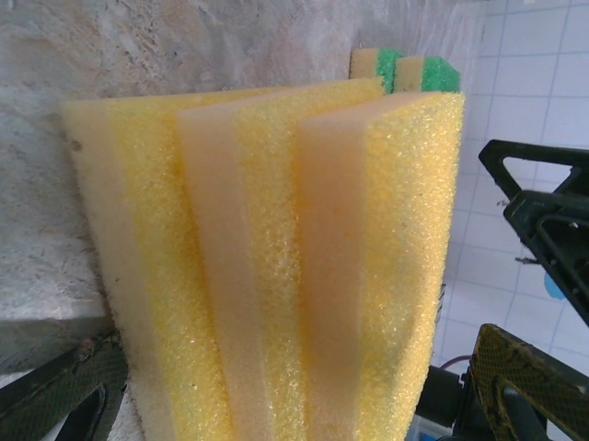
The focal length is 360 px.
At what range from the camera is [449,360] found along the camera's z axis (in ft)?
2.386

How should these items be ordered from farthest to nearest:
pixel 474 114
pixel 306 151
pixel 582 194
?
pixel 474 114
pixel 582 194
pixel 306 151

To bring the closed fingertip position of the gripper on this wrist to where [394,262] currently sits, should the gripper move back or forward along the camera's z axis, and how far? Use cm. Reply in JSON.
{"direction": "back", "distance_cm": 1.8}

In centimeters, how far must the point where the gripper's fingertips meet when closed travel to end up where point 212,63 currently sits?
8.5

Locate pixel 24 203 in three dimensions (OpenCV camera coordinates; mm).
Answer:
(-54, -4, 72)

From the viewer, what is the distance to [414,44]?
0.897 ft

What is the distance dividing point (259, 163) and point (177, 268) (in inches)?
1.25

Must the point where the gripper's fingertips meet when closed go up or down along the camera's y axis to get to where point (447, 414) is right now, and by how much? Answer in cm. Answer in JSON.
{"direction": "down", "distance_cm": 18.3}

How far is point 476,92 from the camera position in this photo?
2.143ft

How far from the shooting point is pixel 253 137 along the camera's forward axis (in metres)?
0.070

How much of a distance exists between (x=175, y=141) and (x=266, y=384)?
60mm

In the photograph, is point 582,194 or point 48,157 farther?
point 582,194

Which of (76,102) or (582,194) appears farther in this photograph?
(582,194)

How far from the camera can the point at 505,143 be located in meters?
0.234

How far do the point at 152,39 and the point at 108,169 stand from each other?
0.038 metres

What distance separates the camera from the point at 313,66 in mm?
156

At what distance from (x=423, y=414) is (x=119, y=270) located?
0.444 m

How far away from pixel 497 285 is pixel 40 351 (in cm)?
73.9

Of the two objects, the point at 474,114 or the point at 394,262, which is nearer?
the point at 394,262

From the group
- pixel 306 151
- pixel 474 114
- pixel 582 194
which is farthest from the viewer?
pixel 474 114

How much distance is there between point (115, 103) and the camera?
7.3cm

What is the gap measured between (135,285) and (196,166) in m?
0.031

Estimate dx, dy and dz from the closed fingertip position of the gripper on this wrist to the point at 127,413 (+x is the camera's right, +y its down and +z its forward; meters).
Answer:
(-0.049, 0.022, 0.007)

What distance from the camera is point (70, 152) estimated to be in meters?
0.078

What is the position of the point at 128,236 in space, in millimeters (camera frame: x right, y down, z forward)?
(-36, 3, 79)

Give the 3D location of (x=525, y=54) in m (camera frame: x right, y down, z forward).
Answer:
(0.399, -0.288, 0.612)

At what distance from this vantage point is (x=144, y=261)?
8.0cm
